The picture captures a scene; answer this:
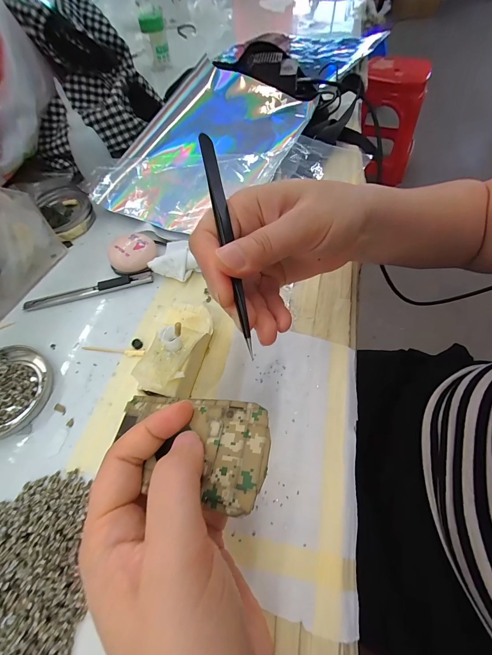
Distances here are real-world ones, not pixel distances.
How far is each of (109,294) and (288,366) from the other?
0.19 metres

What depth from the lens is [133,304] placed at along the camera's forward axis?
28.7 centimetres

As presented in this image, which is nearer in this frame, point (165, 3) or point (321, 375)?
point (321, 375)

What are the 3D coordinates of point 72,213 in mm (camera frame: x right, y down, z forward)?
(-211, -139, 355)

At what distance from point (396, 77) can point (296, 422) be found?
5.770 ft

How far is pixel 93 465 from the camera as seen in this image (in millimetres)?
211

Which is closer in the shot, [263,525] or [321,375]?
[263,525]

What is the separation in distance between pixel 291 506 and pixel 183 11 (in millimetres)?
1179

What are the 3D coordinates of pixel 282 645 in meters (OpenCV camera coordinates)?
(0.020, 0.174, 0.160)

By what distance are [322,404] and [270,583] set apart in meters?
0.12

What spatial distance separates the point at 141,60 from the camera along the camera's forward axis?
0.63 meters

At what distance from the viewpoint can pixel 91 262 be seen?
32.2cm

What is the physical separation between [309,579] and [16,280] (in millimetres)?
360

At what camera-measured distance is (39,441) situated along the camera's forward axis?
223 millimetres

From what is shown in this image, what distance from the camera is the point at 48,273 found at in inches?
12.73

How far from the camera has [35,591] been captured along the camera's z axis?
16.8 cm

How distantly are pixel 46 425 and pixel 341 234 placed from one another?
0.841 feet

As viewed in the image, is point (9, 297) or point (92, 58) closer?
point (9, 297)

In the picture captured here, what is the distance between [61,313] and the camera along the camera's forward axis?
288 mm

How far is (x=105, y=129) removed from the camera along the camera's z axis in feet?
1.23

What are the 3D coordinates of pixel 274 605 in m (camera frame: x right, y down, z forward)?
(0.016, 0.158, 0.165)

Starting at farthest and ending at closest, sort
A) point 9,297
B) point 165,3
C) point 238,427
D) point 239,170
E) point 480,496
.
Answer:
point 165,3 > point 239,170 > point 9,297 > point 480,496 > point 238,427

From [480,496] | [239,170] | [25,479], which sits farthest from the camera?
[239,170]
